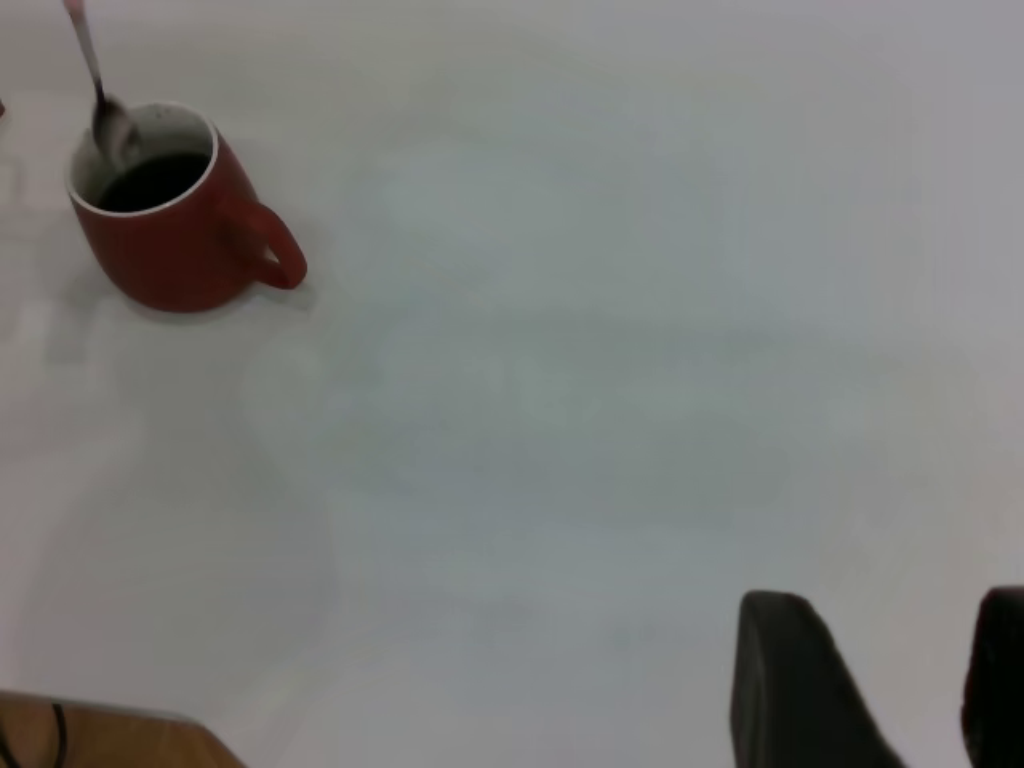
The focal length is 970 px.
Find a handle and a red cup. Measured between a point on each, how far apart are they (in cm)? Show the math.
Handle: pixel (282, 272), depth ≈ 56.3 cm
Red cup: pixel (186, 255), depth ≈ 53.9 cm
Difference in the image plane ≈ 4.8 cm
Depth difference = 56.3 − 53.9 = 2.4 cm
Total distance = √(difference in the image plane² + depth difference²) = √(4.8² + 2.4²) = 5.4 cm
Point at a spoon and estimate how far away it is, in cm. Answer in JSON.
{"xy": [116, 135], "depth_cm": 54.9}
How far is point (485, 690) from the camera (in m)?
0.469
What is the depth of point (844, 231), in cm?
60.8
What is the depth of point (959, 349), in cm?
56.3
